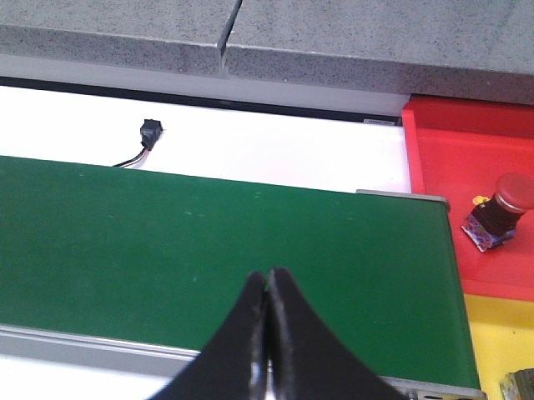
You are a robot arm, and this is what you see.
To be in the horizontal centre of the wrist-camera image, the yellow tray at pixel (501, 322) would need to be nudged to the left.
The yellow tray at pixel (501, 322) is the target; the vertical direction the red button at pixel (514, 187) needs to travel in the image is down.
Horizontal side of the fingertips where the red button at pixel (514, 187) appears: right
